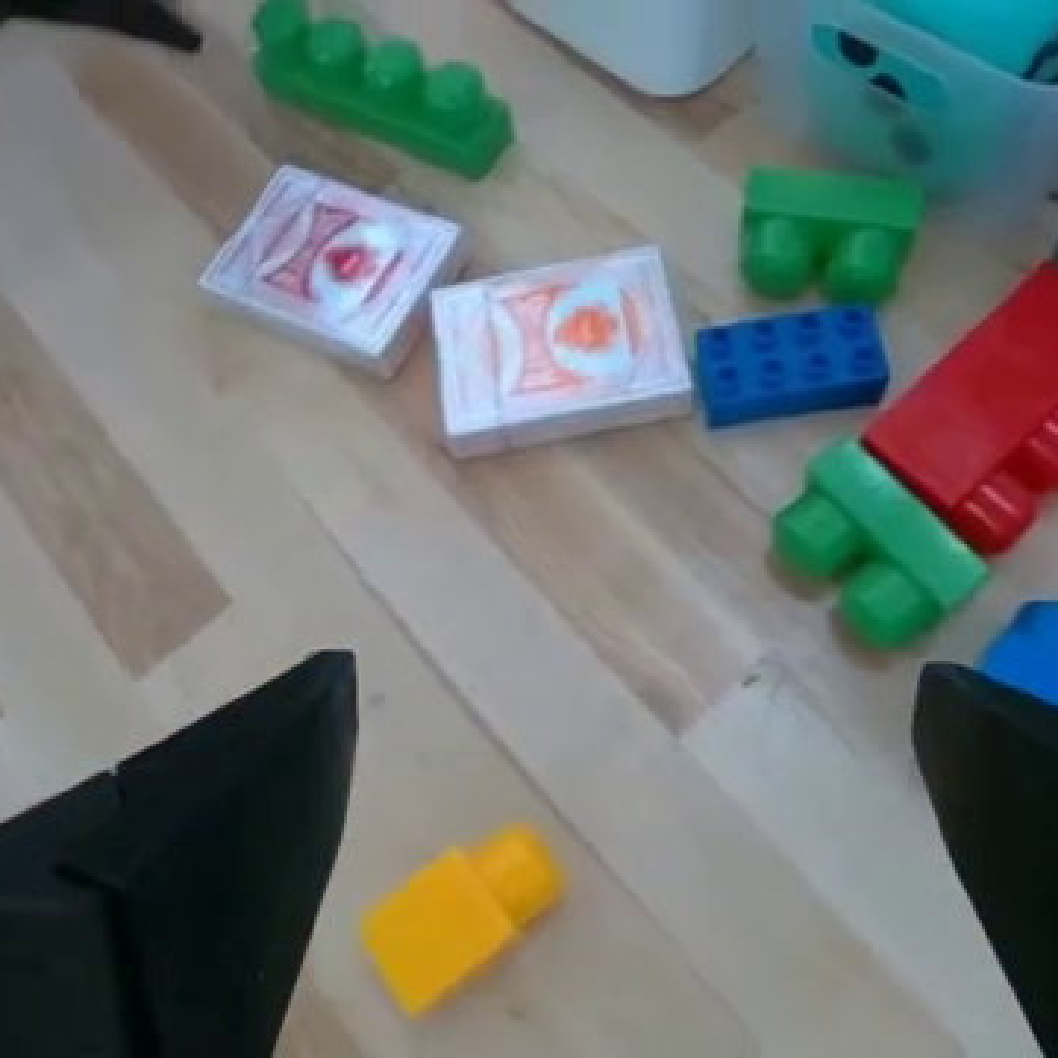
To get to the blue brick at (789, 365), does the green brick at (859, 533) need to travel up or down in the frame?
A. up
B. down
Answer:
A.
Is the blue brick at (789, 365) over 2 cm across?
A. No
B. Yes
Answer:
B.
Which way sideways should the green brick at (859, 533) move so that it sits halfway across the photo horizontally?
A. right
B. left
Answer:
B.
